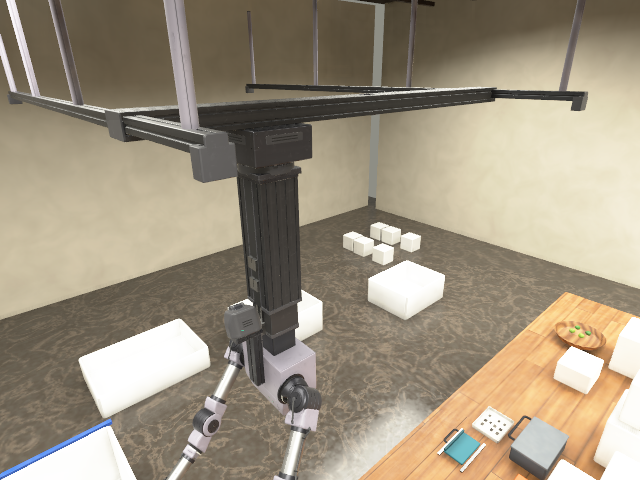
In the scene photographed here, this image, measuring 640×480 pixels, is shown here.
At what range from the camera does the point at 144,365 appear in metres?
3.751

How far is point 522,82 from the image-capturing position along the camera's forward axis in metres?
5.381

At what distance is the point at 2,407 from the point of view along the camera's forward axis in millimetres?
3327

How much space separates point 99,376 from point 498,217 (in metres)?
5.610

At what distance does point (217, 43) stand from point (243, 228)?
15.509 ft

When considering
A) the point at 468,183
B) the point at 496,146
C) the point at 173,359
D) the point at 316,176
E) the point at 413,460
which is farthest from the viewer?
the point at 316,176

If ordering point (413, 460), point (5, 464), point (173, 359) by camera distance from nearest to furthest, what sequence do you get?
1. point (413, 460)
2. point (5, 464)
3. point (173, 359)

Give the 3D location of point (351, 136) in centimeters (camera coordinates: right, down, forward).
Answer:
(58.2, -191.3, 736.4)

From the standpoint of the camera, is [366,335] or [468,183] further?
[468,183]

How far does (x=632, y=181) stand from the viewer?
15.622 ft

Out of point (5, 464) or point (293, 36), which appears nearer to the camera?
point (5, 464)

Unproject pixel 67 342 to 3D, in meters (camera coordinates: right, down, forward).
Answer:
(-2.616, 1.062, 4.126)

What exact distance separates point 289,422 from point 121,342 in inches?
116.33

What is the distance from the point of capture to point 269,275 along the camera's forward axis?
1.384 m

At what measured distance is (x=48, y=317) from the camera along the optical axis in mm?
4556

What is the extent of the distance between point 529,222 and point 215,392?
547.1 cm

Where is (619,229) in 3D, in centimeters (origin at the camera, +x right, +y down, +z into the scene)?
(375.2, -13.2, 499.0)

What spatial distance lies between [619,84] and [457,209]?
8.779ft

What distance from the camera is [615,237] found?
16.551 feet

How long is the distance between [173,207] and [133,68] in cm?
177.4

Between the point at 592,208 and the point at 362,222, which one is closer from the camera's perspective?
the point at 592,208

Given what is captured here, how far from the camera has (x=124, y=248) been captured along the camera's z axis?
521.4cm

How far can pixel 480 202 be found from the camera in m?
6.297
